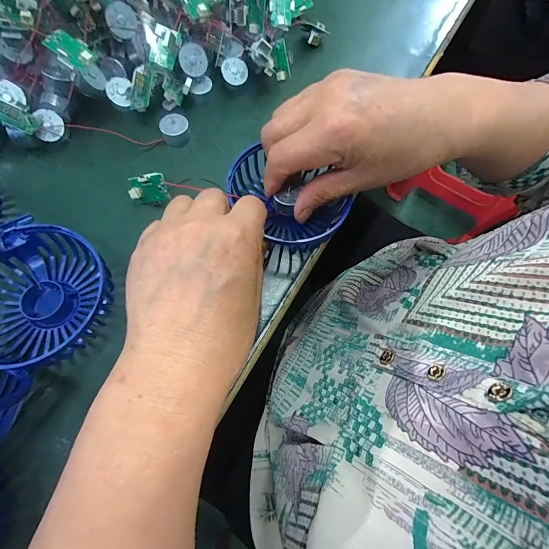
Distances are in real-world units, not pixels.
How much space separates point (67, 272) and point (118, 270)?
33mm

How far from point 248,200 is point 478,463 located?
19.2cm

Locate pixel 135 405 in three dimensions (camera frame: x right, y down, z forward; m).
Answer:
(-0.061, 0.058, 0.137)

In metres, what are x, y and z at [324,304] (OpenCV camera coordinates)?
(0.066, 0.039, 0.407)

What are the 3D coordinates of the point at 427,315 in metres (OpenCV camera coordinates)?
(0.122, 0.033, 0.250)

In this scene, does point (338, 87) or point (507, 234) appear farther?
point (507, 234)

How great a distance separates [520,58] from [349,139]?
686 mm

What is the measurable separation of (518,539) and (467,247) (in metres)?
0.200

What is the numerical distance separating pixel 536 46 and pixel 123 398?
0.847 m

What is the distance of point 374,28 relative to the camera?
15.11 inches

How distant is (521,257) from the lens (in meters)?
0.219

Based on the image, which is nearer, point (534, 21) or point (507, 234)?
point (507, 234)

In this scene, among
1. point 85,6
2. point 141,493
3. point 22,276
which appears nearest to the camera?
point 141,493

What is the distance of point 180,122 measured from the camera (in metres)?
0.265

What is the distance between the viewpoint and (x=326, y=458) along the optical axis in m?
0.238

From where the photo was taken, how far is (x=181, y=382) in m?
0.142

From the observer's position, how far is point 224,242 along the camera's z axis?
0.157m

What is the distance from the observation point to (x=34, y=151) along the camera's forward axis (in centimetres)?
25.5

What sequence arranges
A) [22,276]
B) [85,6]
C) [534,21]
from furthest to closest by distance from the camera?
[534,21] > [85,6] > [22,276]

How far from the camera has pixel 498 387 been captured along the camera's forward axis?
0.177 m

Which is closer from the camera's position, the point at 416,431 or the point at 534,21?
the point at 416,431

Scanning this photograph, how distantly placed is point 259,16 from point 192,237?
25.5 centimetres

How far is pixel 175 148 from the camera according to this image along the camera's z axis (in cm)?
27.0
